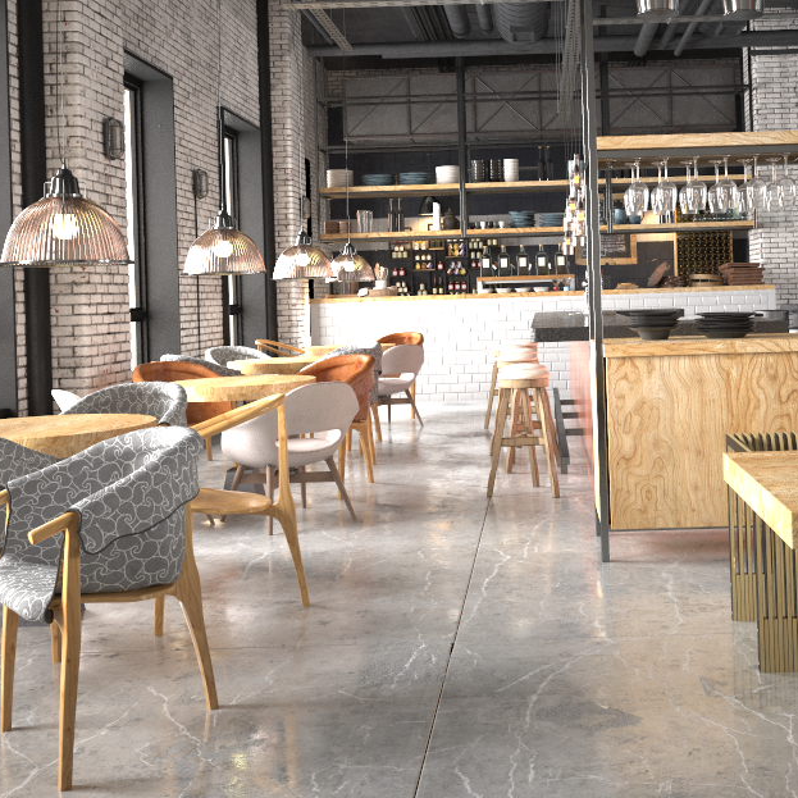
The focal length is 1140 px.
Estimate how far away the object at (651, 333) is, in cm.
570.8
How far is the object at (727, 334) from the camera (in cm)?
568.9
